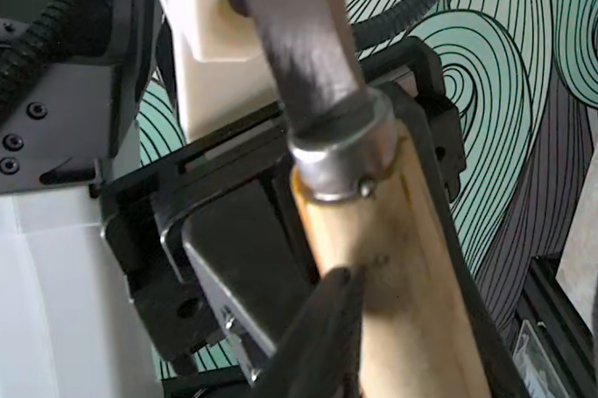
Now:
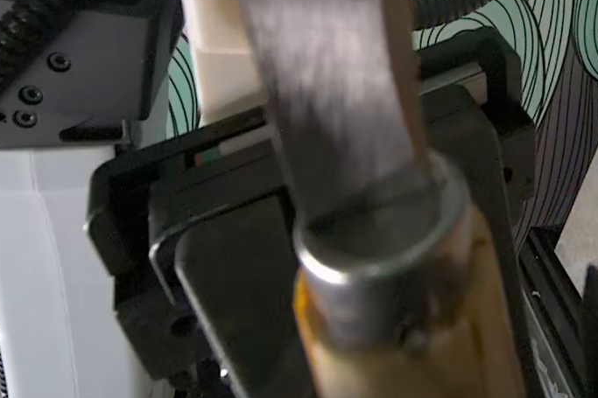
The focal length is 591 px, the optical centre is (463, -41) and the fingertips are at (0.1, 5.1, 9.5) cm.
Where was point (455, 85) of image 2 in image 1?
[392, 82]
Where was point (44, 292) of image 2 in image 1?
[28, 338]
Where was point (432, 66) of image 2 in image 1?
[375, 70]
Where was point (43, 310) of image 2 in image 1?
[28, 357]
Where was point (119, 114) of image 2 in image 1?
[91, 155]
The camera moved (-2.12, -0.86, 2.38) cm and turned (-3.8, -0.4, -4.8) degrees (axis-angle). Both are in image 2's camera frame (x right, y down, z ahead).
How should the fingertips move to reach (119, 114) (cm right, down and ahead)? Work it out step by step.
Same point in image 1: (91, 155)
Lens distortion: small, but non-square pixels can throw off triangulation
Depth ≈ 18.4 cm
Right of the camera ≈ -10.8 cm
Down from the camera ≈ 4.5 cm
Offset = (right, down, depth) − fingertips = (-10.8, 4.5, 18.4) − (0.1, 5.1, 9.5) = (-10.9, -0.6, 8.9) cm
Would closing now pinch that exact spot? no
